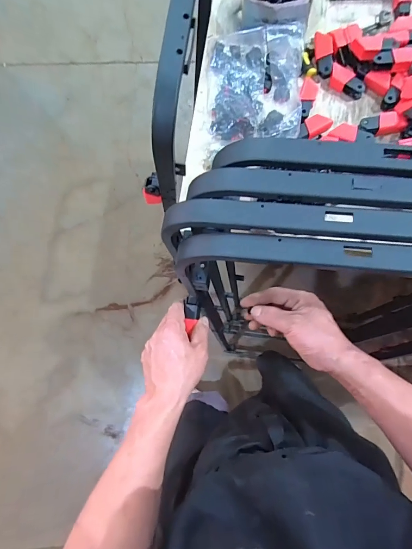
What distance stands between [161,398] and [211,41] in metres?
0.758

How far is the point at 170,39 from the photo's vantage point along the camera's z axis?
1.342 ft

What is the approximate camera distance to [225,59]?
2.315 ft

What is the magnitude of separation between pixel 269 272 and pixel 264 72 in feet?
2.650

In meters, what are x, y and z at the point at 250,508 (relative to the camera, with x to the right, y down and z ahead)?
(0.041, 0.214, 0.301)

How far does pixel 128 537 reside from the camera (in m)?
0.338

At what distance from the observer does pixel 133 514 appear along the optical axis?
350 mm

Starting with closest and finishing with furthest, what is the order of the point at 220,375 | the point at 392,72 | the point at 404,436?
1. the point at 404,436
2. the point at 392,72
3. the point at 220,375

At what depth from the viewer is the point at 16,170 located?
63.81 inches

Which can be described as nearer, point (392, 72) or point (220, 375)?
point (392, 72)

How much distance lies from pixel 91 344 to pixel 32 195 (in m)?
0.794

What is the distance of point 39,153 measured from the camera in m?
1.629

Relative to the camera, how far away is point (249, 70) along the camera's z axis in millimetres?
698

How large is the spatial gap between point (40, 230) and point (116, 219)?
38.2 cm

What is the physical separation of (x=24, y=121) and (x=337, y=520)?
1.946m

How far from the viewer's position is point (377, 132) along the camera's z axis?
0.653m

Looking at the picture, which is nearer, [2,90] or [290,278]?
[290,278]

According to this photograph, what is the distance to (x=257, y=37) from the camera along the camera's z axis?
0.712 meters

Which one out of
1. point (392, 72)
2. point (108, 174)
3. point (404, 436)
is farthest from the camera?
point (108, 174)

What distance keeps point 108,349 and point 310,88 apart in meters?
1.214

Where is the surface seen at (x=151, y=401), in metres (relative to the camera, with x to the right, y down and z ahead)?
(-0.070, 0.164, 0.426)

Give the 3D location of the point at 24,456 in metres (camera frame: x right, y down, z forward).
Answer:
(-0.787, 0.792, 1.432)

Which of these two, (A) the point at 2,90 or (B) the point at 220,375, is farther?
(A) the point at 2,90
